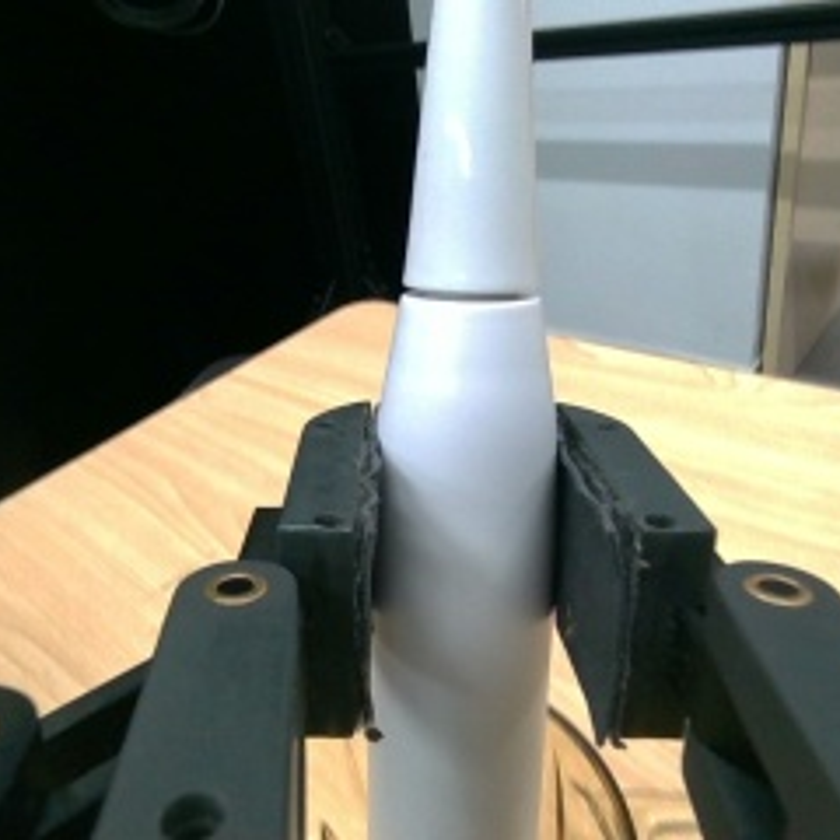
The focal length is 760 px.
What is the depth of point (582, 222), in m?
1.39
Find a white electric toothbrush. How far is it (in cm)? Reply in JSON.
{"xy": [463, 421], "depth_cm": 8.9}
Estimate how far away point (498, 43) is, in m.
0.09
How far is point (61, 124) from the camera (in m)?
1.16
